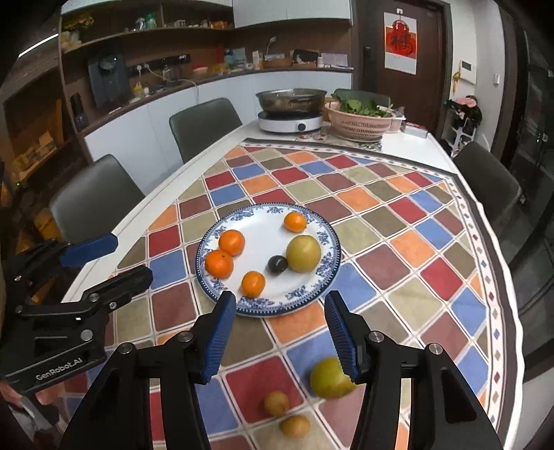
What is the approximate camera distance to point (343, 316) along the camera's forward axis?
0.10 m

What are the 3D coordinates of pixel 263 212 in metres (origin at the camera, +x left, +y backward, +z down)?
(0.030, -0.377, -0.046)

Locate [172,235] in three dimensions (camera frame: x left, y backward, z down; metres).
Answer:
(0.205, -0.370, -0.006)

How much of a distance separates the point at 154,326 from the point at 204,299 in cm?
8.7

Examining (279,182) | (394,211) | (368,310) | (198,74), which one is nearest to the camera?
(368,310)

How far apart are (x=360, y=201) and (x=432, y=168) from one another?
0.35 meters

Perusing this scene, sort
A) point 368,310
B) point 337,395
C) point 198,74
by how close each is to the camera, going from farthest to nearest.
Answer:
point 198,74, point 368,310, point 337,395

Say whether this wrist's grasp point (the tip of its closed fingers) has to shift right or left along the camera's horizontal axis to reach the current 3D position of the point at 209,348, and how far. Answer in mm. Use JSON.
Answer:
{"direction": "left", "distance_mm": 29}

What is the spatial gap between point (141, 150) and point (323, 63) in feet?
5.46

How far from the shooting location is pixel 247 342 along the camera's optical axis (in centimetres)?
23.0

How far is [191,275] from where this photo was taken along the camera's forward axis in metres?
0.30

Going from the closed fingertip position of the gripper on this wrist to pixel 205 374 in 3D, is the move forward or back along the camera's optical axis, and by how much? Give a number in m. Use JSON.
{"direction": "back", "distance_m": 0.067}

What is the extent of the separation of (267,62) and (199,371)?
85.87 inches

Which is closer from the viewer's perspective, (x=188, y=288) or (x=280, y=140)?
(x=188, y=288)

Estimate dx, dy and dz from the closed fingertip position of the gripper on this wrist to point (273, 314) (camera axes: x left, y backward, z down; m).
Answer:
(0.009, -0.109, 0.052)

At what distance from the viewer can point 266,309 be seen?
0.805 feet

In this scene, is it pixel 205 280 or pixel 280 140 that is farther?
pixel 280 140

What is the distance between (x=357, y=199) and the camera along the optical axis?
40.4 cm

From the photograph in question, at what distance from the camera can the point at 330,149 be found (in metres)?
0.58

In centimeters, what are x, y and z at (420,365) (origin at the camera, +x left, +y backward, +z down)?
(-5.7, -6.2, 5.2)

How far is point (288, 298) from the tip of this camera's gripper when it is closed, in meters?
0.13

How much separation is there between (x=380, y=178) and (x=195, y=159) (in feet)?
1.78

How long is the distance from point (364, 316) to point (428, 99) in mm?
2341

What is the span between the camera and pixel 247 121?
1.65 m

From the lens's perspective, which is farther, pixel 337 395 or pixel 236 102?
pixel 236 102

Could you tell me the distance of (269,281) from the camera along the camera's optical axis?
0.933 ft

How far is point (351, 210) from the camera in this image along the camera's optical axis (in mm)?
383
